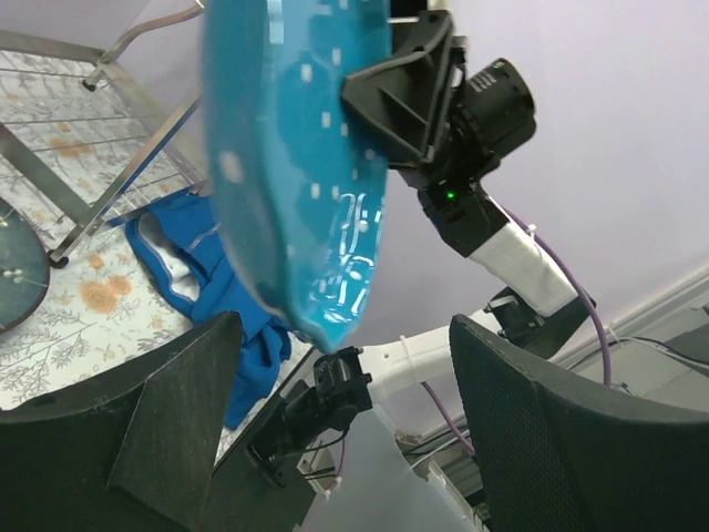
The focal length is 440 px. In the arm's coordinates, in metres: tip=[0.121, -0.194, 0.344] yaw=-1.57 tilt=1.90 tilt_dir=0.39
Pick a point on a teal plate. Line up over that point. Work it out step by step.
Teal plate: pixel (299, 176)
Going straight down, the gripper lands at: (325, 335)
Offset right in the picture ≈ -0.042 m
Offset up in the picture ≈ 0.058 m
Picture right, in the arm's axes = (cos(yaw), sin(yaw)) = (cos(-1.57), sin(-1.57)) = (0.001, -1.000)
Picture up, in the arm's axes = (-sin(yaw), cos(yaw)) = (1.000, 0.001)
Move = offset right × picture right + offset up × picture up = -0.042 × (0.001, -1.000) + 0.058 × (1.000, 0.001) = (0.058, 0.042) m
Goal = tip + move = (0.121, -0.194) + (0.058, 0.042) = (0.179, -0.152) m
Length of the move = √(0.058² + 0.042²) = 0.072 m
Lined up before moving (within 0.02 m)? 0.072 ≥ 0.02, so no
